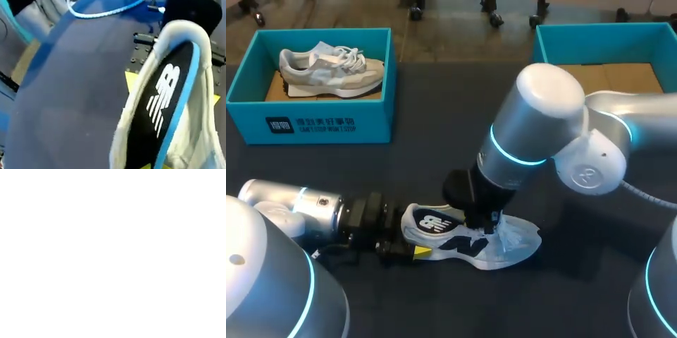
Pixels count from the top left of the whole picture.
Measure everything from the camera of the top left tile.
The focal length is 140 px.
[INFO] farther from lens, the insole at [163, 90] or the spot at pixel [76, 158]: spot at pixel [76, 158]
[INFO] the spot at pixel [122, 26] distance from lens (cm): 29.6
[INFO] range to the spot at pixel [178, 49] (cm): 10.1
